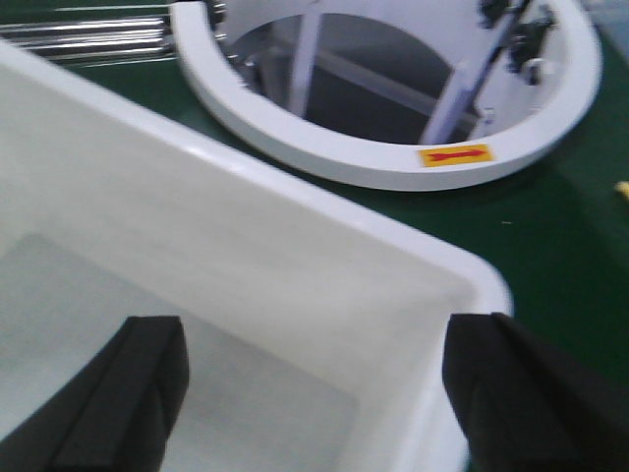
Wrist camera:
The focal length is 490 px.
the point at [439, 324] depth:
23.9 centimetres
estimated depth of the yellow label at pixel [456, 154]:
51.0 centimetres
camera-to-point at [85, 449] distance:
6.7 centimetres
